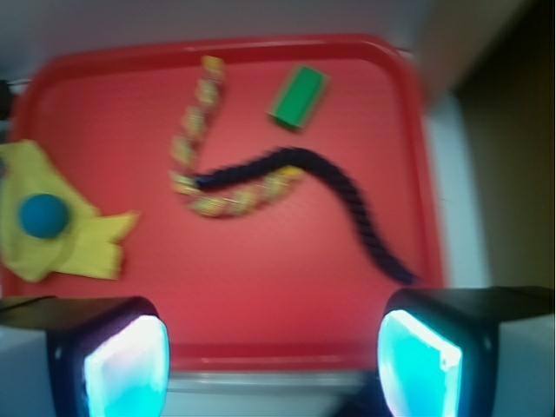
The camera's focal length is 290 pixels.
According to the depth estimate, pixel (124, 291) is 26.2cm from the camera.
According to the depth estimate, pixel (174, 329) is 25.6cm from the camera.
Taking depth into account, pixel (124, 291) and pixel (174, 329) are 5.9cm apart.
